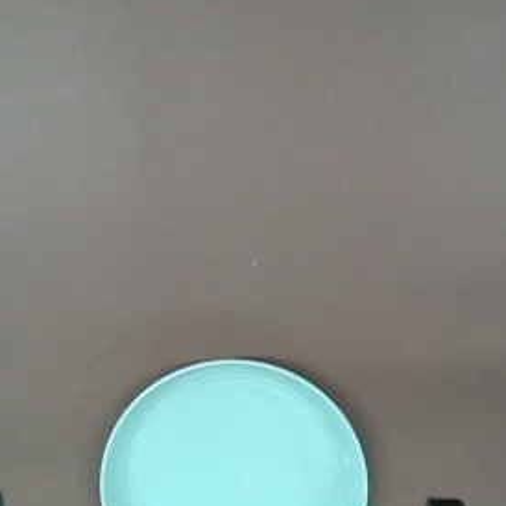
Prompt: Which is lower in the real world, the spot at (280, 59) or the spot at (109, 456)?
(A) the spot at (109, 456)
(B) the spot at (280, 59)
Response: B

